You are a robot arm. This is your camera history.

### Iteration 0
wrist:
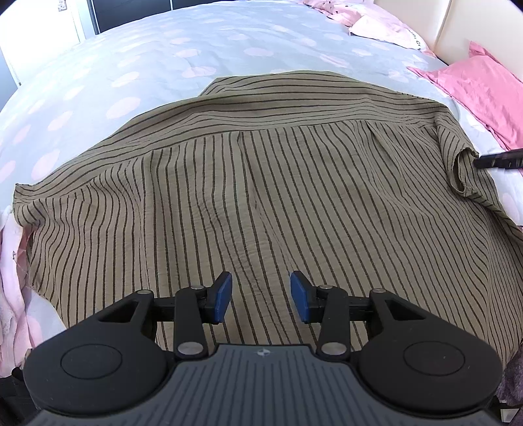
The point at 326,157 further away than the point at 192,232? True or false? True.
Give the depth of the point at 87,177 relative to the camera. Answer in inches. 9.9

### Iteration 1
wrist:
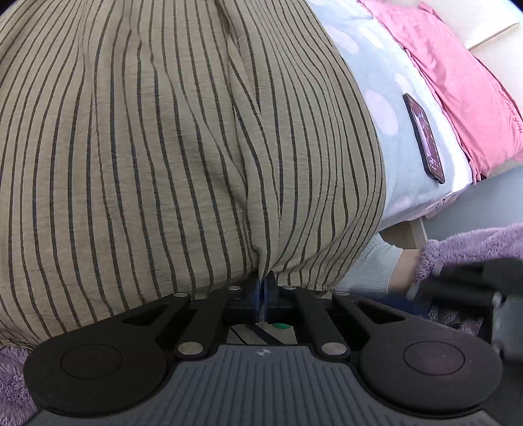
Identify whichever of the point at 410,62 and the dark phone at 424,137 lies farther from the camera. point at 410,62
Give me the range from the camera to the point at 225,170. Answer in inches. 5.7
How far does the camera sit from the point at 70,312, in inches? 3.8
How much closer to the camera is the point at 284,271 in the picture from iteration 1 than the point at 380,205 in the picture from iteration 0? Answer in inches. 3.3

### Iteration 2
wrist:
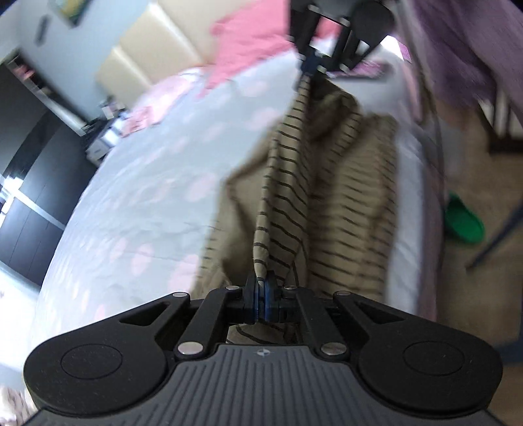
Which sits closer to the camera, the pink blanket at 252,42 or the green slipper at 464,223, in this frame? green slipper
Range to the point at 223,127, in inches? 21.8

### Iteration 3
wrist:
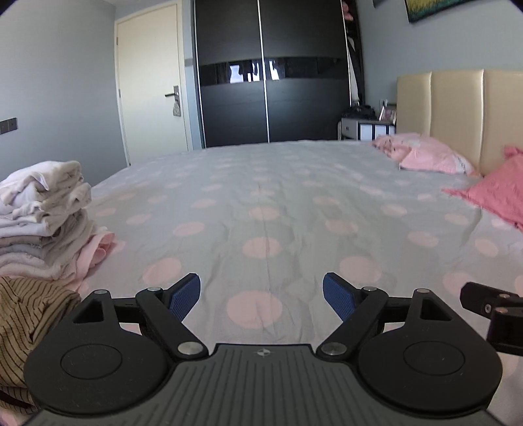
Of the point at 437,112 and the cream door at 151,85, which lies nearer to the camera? point at 437,112
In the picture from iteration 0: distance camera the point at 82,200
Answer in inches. 9.5
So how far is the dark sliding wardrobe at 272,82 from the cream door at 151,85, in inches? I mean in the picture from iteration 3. 50.2
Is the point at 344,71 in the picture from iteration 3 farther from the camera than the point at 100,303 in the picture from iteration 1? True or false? True.
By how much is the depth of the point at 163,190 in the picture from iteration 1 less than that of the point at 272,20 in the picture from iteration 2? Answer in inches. 18.8
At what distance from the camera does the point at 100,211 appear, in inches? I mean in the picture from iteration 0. 9.3
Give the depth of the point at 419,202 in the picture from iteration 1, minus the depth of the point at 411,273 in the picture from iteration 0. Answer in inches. 3.0
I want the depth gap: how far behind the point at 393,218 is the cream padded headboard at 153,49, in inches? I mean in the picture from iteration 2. 32.4
